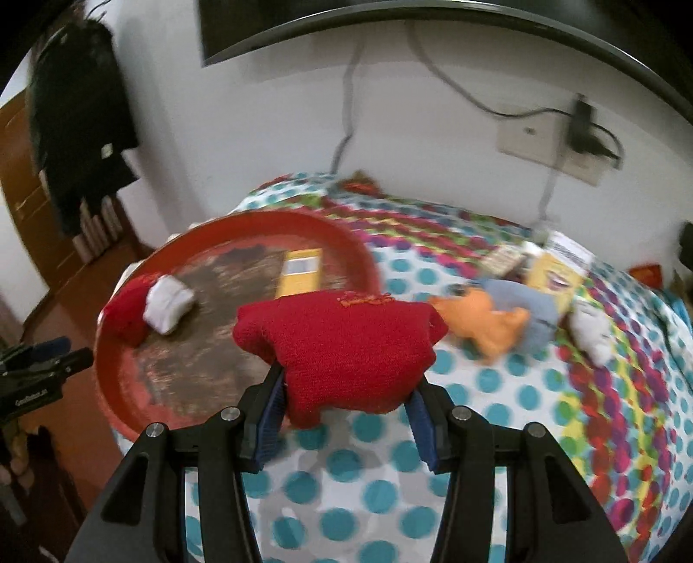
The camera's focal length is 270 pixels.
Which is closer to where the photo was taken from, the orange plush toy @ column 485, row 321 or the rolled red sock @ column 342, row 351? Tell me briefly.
The rolled red sock is nearer the lens.
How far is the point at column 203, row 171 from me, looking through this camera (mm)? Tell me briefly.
Somewhere near 667 millimetres.
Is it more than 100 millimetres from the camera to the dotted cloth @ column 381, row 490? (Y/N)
Y
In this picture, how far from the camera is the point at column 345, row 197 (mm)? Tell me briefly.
About 441 millimetres.
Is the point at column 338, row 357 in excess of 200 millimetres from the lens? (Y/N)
N
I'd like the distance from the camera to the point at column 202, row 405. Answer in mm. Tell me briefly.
It's 187 millimetres away.
